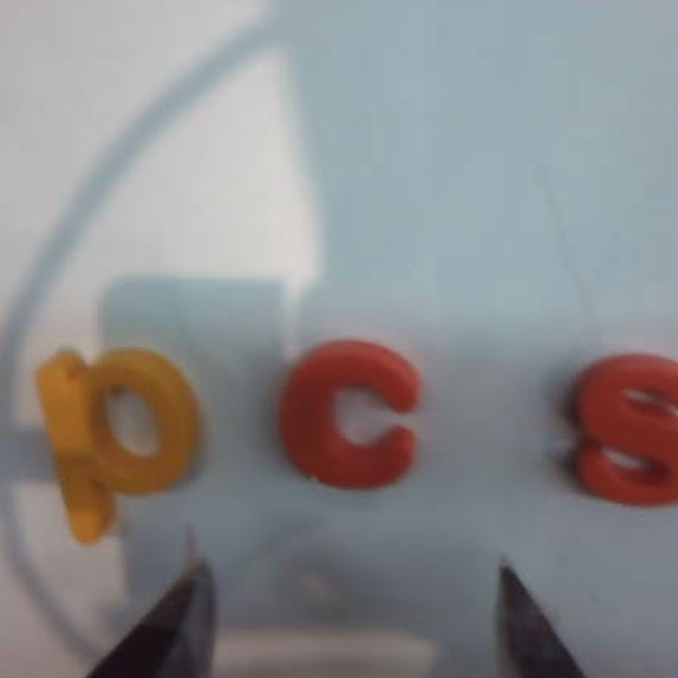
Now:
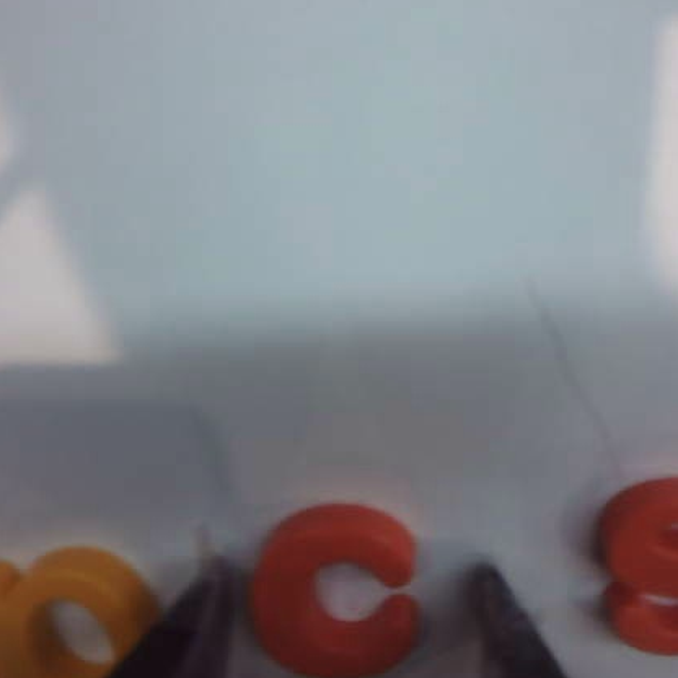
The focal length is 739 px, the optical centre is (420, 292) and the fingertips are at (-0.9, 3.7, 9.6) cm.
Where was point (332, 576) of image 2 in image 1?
[349, 395]
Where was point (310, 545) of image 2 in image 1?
[334, 367]
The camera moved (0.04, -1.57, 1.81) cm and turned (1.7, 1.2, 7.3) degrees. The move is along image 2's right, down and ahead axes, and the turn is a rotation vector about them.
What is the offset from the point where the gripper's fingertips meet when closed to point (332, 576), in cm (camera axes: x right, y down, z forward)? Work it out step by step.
Same point in image 1: (349, 395)
Lens distortion: small
With the camera's turn undone = (349, 395) rotated by (-1.7, -1.2, -7.3) degrees = (348, 427)
Parallax in y = 427 - 576 = -149 px
Pixels from centre = 427 - 292 = 135 px
Depth = (focal length × move down - pixels from centre × move ahead) / parallax = (739 × (-1.57) - 135 × 1.81) / (-149) = (-1160.23 - 244.35) / (-149) = -1404.58 / (-149) = 9.4 cm
Right of the camera = (x - centre x) × depth / focal length = (332 - 420) × 9.4 / 739 = -1.1 cm
Down from the camera = (y - centre y) × depth / focal length = (576 - 292) × 9.4 / 739 = 3.6 cm
From the fingertips = (right, down, depth) - fingertips = (-1.1, 3.6, 9.4) - (-0.9, 3.7, 9.6) = (-0.2, -0.1, -0.2) cm
Between the fingers? yes
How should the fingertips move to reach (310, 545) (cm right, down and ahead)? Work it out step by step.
Same point in image 1: (334, 367)
Lens distortion: small
With the camera's turn undone = (334, 367) rotated by (-1.7, -1.2, -7.3) degrees = (330, 401)
Parallax in y = 401 - 545 = -144 px
Pixels from centre = 401 - 292 = 109 px
Depth = (focal length × move down - pixels from centre × move ahead) / parallax = (739 × (-1.57) - 109 × 1.81) / (-144) = (-1160.23 - 197.29) / (-144) = -1357.52 / (-144) = 9.4 cm
Right of the camera = (x - centre x) × depth / focal length = (310 - 420) × 9.4 / 739 = -1.4 cm
Down from the camera = (y - centre y) × depth / focal length = (545 - 292) × 9.4 / 739 = 3.2 cm
From the fingertips = (right, down, depth) - fingertips = (-1.4, 3.2, 9.4) - (-0.9, 3.7, 9.6) = (-0.5, -0.5, -0.2) cm
Between the fingers? yes
